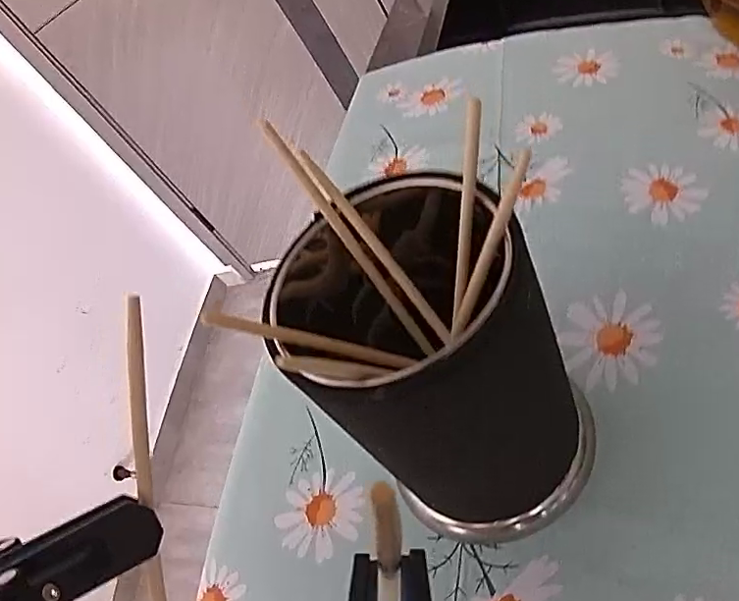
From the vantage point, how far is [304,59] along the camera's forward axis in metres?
1.256

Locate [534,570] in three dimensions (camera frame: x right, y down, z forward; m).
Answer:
(0.087, 0.138, 0.283)

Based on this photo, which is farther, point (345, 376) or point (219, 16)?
point (219, 16)

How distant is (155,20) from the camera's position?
1.196 m

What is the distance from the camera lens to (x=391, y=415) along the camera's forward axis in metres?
0.210

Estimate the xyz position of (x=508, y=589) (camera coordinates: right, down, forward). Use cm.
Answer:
(7.3, 14.9, 28.2)

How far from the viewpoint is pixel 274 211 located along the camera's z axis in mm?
1706

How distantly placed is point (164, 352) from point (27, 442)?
53.3cm

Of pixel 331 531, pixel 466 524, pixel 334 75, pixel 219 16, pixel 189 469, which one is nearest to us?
pixel 466 524

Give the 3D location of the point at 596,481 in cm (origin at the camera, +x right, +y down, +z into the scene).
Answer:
(12.3, 9.4, 29.8)

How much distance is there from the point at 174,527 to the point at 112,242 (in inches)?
32.08

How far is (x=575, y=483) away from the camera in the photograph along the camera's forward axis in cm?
29.8

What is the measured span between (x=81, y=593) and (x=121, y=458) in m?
1.564

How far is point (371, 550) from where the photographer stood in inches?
12.94

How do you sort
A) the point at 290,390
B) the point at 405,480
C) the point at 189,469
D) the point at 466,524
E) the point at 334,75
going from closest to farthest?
the point at 405,480 → the point at 466,524 → the point at 290,390 → the point at 334,75 → the point at 189,469

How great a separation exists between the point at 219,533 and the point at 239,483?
3.8 centimetres

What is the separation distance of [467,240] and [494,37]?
741mm

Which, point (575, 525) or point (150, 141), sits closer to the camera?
point (575, 525)

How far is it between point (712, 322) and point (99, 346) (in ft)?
4.989

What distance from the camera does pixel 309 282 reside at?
256 mm

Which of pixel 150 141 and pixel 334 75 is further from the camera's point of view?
pixel 150 141

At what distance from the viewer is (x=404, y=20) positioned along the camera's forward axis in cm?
72.4

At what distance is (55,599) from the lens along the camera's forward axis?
133 mm
